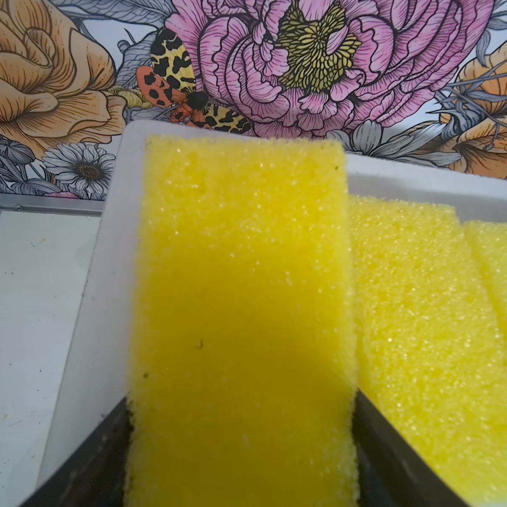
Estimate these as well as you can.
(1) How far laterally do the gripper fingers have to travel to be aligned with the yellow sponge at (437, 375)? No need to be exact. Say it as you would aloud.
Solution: seventy-five millimetres right
